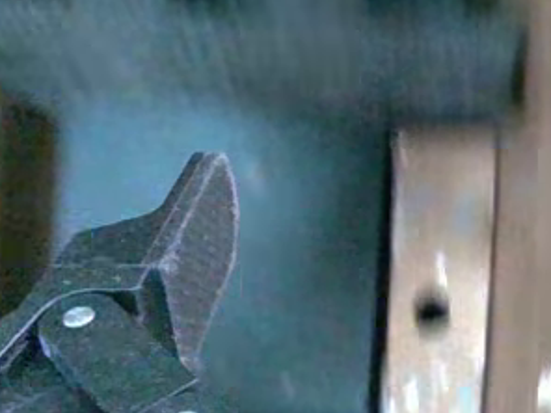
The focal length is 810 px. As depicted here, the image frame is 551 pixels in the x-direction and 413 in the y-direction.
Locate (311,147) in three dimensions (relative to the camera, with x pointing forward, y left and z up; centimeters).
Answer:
(39.6, -1.8, 2.8)

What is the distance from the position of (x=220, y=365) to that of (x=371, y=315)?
0.077 meters

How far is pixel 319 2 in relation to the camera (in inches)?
13.55

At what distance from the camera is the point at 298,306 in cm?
40.6

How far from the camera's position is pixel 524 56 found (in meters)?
0.341

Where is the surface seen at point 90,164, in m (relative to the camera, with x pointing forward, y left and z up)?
(0.421, 0.088, 0.022)

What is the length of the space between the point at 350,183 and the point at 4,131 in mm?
169

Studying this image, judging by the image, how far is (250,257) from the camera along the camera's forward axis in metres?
0.407

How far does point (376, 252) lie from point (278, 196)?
0.181 feet

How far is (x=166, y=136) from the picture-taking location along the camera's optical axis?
16.18 inches

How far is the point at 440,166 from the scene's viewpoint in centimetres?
38.6

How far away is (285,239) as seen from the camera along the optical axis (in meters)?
0.403

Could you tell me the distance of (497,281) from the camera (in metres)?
0.385

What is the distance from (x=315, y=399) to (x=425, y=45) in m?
0.183

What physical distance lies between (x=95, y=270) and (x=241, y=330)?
0.298 m

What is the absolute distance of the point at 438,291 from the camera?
39.5cm

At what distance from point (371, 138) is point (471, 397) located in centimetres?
13.8

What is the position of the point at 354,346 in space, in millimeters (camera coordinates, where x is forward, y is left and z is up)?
(407, -40, -69)
